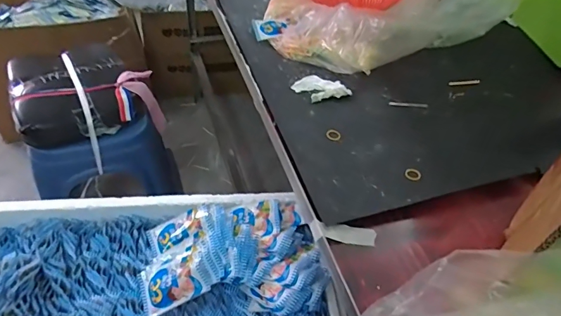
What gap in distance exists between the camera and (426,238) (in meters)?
0.527

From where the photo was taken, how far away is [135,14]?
1448mm

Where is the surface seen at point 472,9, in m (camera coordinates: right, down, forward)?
(0.388, -0.298, 0.820)

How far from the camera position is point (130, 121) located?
0.956 m

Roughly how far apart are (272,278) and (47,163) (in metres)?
0.627

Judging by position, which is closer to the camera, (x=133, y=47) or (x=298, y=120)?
(x=298, y=120)

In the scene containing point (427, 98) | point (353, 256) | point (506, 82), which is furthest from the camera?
point (506, 82)

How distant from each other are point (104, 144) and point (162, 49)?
0.758m

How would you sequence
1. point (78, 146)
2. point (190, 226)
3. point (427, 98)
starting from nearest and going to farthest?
point (190, 226), point (427, 98), point (78, 146)

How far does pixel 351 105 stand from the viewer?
698 mm

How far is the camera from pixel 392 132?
0.658m

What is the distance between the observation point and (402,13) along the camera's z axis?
2.723 ft

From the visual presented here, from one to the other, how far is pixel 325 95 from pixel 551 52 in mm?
548

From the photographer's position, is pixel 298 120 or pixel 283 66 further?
pixel 283 66

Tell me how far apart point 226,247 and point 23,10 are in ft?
4.077

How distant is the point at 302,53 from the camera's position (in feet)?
2.589

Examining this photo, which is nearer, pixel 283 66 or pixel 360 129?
pixel 360 129

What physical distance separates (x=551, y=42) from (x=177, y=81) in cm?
130.9

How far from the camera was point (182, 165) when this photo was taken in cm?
149.1

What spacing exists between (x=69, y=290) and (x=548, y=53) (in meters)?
1.024

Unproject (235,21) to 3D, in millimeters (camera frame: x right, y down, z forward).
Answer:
(-96, -293, 874)

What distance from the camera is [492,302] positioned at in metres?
0.339

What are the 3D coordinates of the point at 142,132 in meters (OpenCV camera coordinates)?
(-0.334, -0.062, 0.985)
